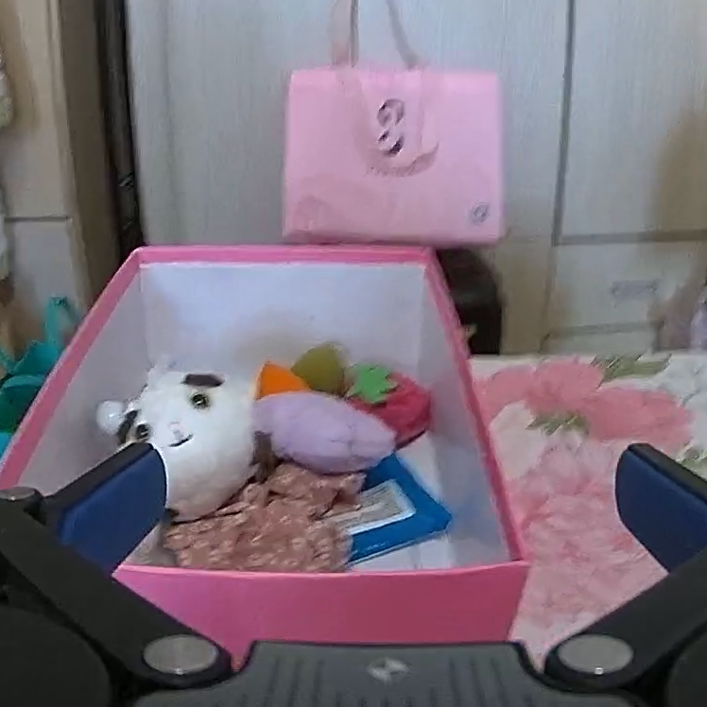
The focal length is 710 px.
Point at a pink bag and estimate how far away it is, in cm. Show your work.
Location: (393, 156)
Opposite edges: (288, 104), (500, 108)
Span in the image = sqrt((500 - 288)^2 + (108 - 104)^2) = 212 px
Actual span: about 31.3 cm
Distance = focal length * actual span / span in the image = 710 * 31.3 / 212 = 104.8 cm
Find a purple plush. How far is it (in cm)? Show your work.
Location: (319, 434)
Opposite edges: (309, 469), (334, 396)
Span in the image = sqrt((334 - 309)^2 + (469 - 396)^2) = 77 px
Actual span: about 4.1 cm
Distance = focal length * actual span / span in the image = 710 * 4.1 / 77 = 37.8 cm
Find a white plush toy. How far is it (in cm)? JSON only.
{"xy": [194, 417], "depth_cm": 31.8}
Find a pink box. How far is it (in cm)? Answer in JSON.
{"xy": [198, 310], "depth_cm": 48.4}
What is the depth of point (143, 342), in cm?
47.8
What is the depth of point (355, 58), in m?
1.060
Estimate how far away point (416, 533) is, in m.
0.360
